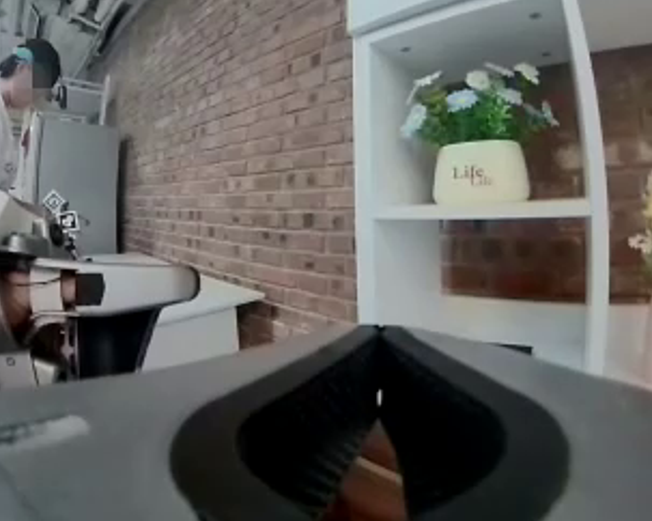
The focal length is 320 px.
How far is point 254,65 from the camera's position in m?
1.00

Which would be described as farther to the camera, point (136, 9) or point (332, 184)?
point (136, 9)

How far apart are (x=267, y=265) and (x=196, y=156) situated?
2.035 ft

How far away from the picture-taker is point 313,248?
3.038 feet

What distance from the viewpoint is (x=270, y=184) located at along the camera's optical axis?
3.309ft

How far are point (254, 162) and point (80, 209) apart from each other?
142.2cm

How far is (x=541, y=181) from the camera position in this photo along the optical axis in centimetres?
50.6

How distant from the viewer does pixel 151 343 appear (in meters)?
0.83

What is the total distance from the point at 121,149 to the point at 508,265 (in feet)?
8.00

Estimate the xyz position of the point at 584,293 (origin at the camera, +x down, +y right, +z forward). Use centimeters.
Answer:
(8.9, 45.7, 49.4)

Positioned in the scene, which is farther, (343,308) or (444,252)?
(343,308)

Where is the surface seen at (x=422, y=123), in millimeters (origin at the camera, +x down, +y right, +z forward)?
(-166, 119, 362)

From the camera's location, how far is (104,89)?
2.15 meters

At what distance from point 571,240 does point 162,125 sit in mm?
1801

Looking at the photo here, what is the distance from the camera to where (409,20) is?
318mm

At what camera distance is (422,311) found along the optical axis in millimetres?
530

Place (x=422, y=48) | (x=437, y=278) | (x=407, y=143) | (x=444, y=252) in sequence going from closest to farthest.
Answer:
(x=422, y=48), (x=407, y=143), (x=437, y=278), (x=444, y=252)

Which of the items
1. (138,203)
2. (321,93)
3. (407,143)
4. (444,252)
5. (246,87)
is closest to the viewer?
(407,143)

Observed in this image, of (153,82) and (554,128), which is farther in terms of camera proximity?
(153,82)

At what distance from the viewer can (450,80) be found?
1.502 ft

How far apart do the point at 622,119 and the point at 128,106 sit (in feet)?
8.53

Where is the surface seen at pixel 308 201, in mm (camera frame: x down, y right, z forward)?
(-163, -51, 909)

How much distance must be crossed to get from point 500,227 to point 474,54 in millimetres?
340
